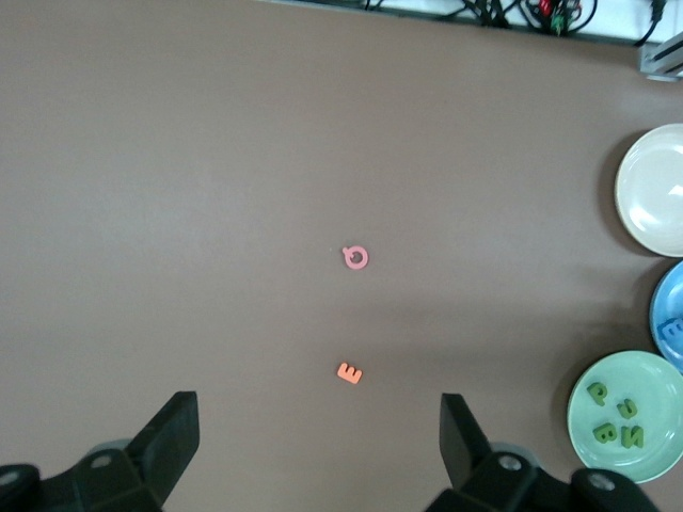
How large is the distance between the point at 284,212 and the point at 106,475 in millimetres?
509

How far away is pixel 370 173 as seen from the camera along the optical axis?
0.603 m

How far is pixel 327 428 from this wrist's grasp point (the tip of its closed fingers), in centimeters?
47.0

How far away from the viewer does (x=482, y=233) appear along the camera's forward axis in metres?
0.618

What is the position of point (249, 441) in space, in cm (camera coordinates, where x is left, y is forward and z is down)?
(13.7, 58.8, 25.8)

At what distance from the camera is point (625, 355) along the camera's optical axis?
2.029 feet

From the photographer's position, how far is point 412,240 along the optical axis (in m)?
0.609

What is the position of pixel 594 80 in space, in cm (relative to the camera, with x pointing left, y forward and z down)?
(-38.7, 63.4, -27.9)

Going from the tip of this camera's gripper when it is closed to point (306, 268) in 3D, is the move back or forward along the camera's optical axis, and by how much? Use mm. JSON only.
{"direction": "forward", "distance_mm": 431}

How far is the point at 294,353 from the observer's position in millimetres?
594

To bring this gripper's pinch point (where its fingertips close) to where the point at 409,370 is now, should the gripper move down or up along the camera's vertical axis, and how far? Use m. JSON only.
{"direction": "down", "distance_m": 0.100}

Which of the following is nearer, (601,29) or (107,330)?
(107,330)

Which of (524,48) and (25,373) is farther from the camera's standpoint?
(524,48)

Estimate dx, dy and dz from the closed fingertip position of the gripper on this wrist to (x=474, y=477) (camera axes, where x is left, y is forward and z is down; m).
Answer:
(-0.042, -0.064, -0.009)

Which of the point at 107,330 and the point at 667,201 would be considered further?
the point at 667,201

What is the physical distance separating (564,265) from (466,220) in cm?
16.8

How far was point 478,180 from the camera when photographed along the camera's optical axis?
0.617 m

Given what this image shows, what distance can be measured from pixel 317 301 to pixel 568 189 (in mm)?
418

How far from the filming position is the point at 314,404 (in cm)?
59.6

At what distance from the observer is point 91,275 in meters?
0.569

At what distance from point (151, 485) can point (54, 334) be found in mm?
568

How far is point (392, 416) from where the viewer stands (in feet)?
1.988

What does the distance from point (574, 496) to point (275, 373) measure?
0.529 meters

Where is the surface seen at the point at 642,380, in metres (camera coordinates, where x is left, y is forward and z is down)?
(-0.461, 0.633, 0.185)

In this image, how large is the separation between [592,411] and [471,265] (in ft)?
0.964
